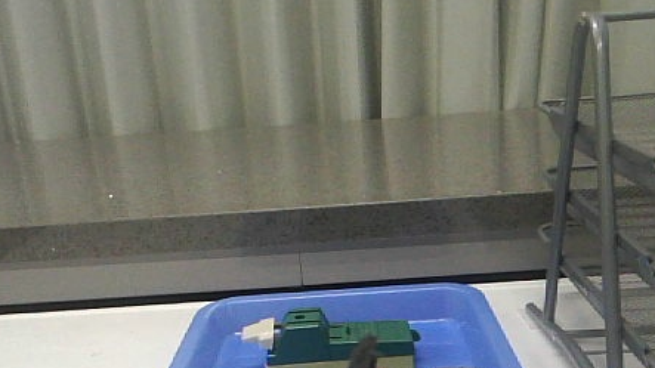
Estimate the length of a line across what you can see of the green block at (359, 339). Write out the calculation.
Physical span ≈ 12.2 cm
Edges: (270, 347), (419, 335)
Span in the image = √((419 - 270)² + (347 - 335)²) = 149 px
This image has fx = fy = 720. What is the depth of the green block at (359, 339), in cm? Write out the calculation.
Depth = focal length × physical span / span in the image = 720 × 12.2 / 149 = 59.0 cm
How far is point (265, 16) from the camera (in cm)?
114.4
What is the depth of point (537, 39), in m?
1.153
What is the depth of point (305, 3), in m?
1.172
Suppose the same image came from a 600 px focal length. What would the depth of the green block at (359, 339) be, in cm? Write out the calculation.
Depth = focal length × physical span / span in the image = 600 × 12.2 / 149 = 49.1 cm
